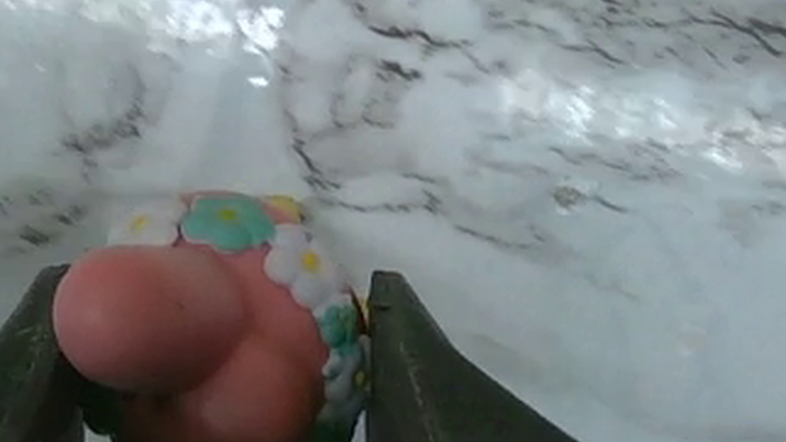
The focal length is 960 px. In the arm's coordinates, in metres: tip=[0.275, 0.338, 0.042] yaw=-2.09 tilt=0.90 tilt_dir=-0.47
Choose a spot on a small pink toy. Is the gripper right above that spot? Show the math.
Small pink toy: at (216, 323)
Spot straight below the gripper: (256, 283)
Offset right in the picture ≈ 0.002 m
Offset up in the picture ≈ 0.001 m
Picture right, in the arm's axes = (cos(yaw), sin(yaw)) = (cos(-2.09), sin(-2.09)) = (-0.496, -0.868)
Picture up, in the arm's axes = (-sin(yaw), cos(yaw)) = (0.868, -0.496)
Move = offset right × picture right + offset up × picture up = 0.002 × (-0.496, -0.868) + 0.001 × (0.868, -0.496) = (0.000, -0.002) m
Target = tip + move = (0.275, 0.338) + (0.000, -0.002) = (0.275, 0.336) m
Length of the move = √(0.000² + (-0.002)²) = 0.002 m
Lined up (within 0.02 m)? 0.002 < 0.02, so yes
